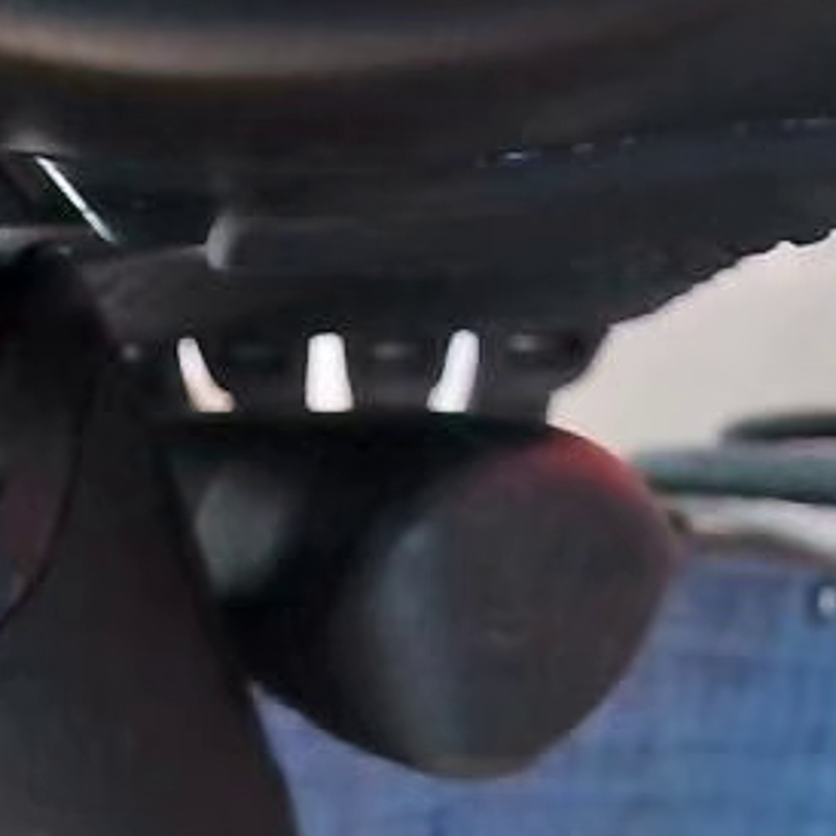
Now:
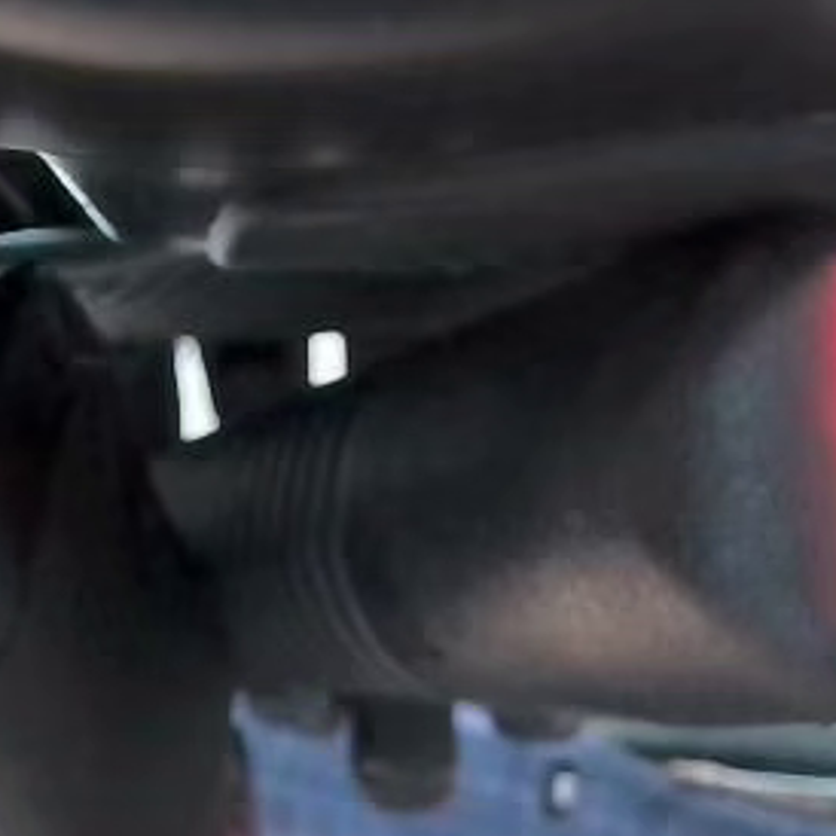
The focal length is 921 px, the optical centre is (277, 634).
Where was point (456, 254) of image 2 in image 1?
on the gripper
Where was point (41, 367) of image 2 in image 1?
on the gripper
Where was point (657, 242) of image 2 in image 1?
on the gripper
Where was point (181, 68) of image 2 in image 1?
on the gripper
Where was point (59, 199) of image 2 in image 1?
on the gripper
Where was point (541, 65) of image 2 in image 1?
on the gripper
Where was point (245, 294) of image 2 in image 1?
on the gripper
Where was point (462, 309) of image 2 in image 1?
on the gripper
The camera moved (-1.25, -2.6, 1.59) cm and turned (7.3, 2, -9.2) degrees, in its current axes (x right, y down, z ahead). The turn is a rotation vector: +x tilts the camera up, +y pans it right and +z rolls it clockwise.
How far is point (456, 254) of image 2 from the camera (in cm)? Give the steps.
Match in image 1: it moves with the camera, so can't triangulate
Depth by eye ≈ 6.3 cm
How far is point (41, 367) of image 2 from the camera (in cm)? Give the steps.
Match in image 1: it moves with the camera, so can't triangulate
Depth by eye ≈ 6.6 cm
